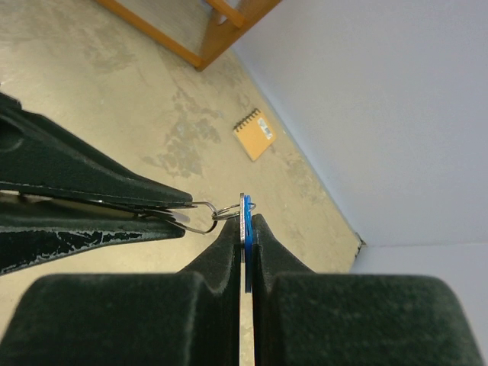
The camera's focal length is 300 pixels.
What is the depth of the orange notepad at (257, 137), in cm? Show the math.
Physical size ≈ 8.4 cm
Endpoints: (243, 119), (266, 148)
Size in the image = sqrt((266 - 243)^2 + (148 - 119)^2) = 37 px
Depth = focal length * physical size / size in the image = 300 * 8.4 / 37 = 68.1 cm
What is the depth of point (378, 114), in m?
0.638
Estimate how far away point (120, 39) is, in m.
0.510
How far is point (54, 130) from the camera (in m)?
0.131
